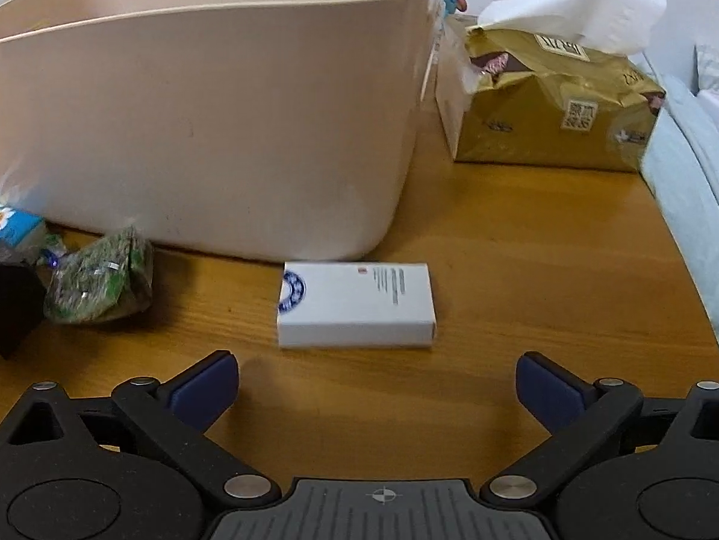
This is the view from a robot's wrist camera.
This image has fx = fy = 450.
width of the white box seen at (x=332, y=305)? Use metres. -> 0.033m
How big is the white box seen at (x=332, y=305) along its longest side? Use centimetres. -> 5.8cm
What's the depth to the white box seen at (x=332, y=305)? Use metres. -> 0.168m
